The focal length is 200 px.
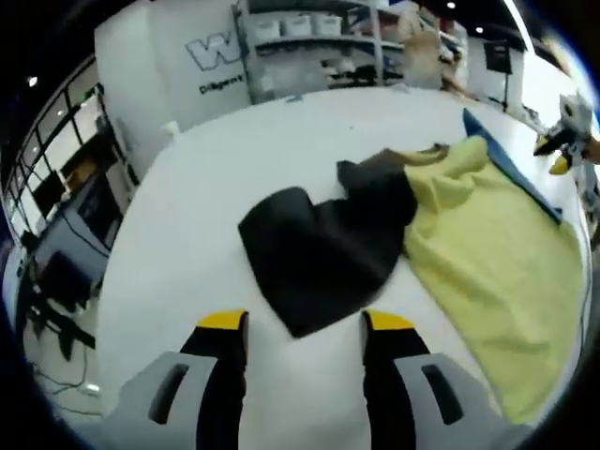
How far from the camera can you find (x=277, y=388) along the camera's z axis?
0.09 m

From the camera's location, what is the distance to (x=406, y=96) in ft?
2.31

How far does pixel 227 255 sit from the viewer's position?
17.7 cm

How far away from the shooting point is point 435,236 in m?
0.15

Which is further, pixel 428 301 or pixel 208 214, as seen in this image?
pixel 208 214

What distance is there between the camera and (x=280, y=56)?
1817 mm

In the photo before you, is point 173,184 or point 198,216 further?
point 173,184

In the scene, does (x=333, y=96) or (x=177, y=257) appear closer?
(x=177, y=257)

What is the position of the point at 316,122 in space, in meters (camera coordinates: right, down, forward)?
(0.027, -0.241, 0.424)

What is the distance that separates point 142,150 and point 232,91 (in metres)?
1.27

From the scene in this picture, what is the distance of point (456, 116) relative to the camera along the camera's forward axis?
18.79 inches

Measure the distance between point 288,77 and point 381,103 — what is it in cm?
125.2

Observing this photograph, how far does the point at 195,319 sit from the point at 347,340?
0.391ft

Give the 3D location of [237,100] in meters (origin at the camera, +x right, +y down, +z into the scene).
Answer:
(-0.819, -1.521, 2.001)

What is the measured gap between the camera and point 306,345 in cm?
11.5

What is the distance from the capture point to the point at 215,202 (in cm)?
24.2
